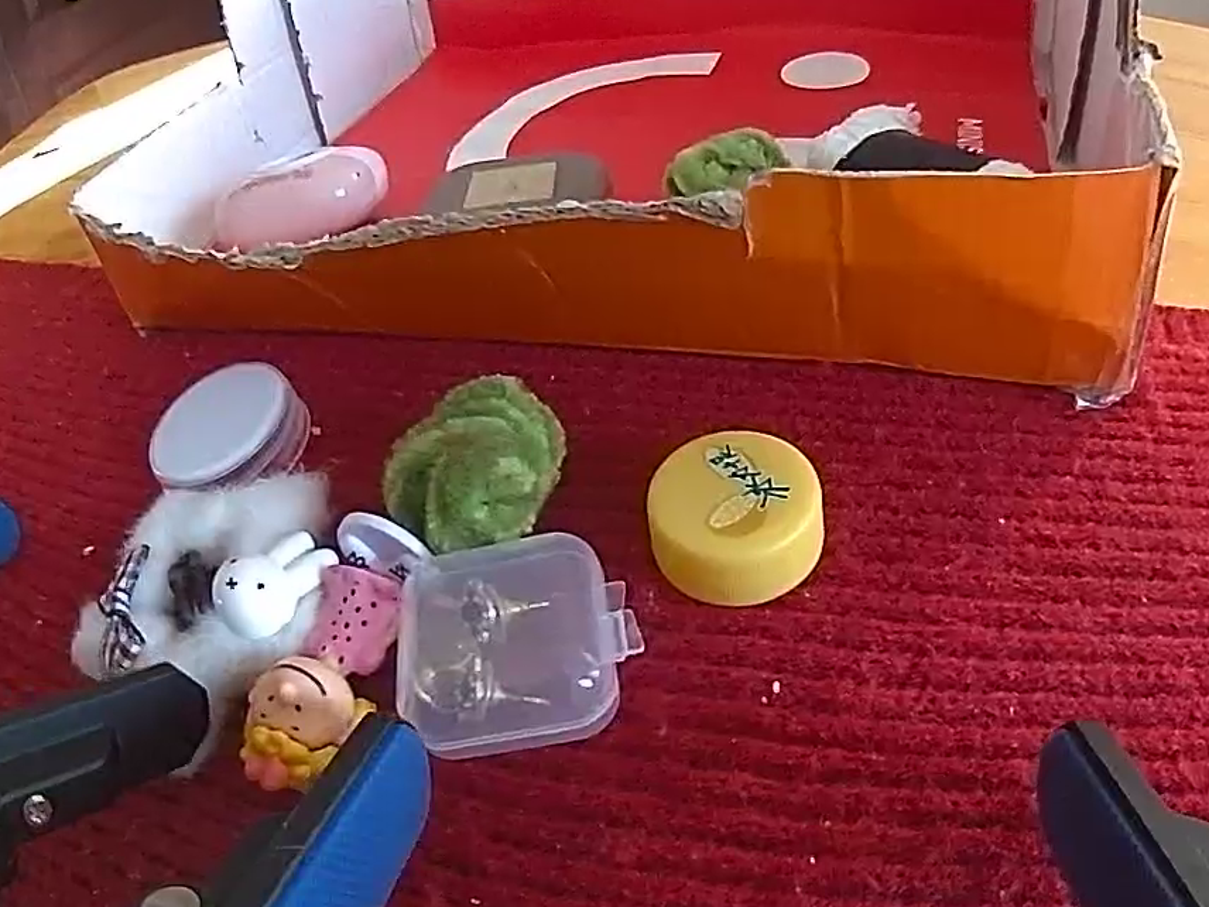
If objects are stored in an array ordered by image column, with index 0 at the left, which gets the last index: the yellow cap near (730, 499) or the green pompom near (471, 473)? Answer in JSON.
Answer:
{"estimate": "the yellow cap"}
If the green pompom and the yellow cap near (730, 499) swapped places, which way would the yellow cap near (730, 499) have to move across the image, right or left? Answer in JSON.
Answer:
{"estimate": "left"}
